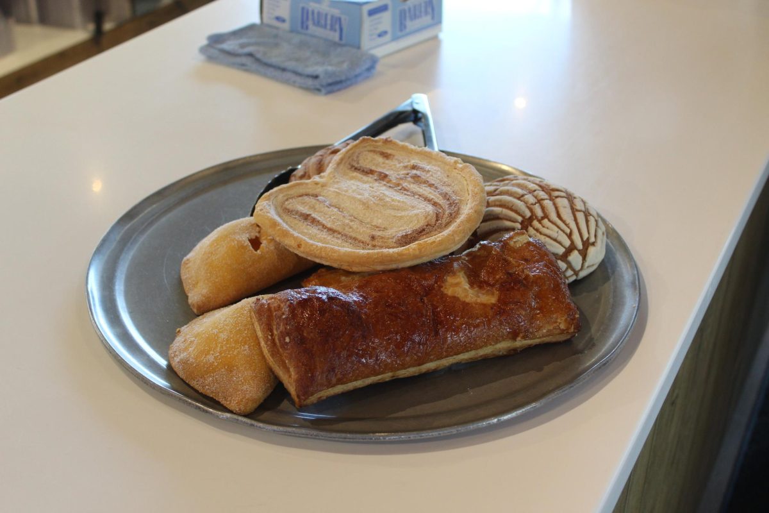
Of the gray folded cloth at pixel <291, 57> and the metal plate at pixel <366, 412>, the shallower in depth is the metal plate.
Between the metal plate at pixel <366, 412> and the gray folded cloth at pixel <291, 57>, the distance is 49.9 cm.
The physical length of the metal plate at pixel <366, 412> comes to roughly 30.3 cm.
